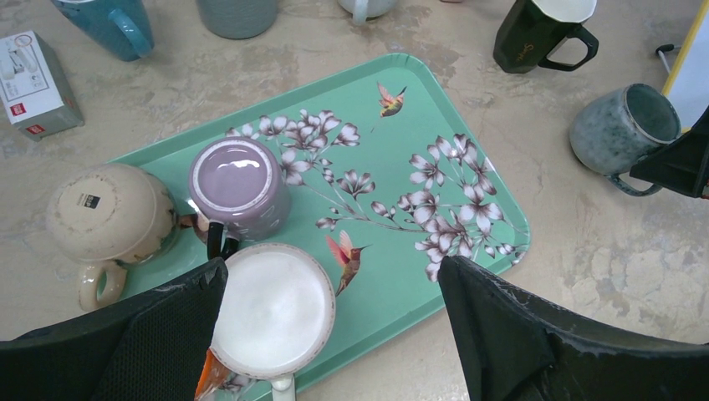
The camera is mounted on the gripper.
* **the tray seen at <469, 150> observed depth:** 45.2 centimetres
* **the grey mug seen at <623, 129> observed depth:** 39.4 centimetres
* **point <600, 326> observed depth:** 8.0 centimetres
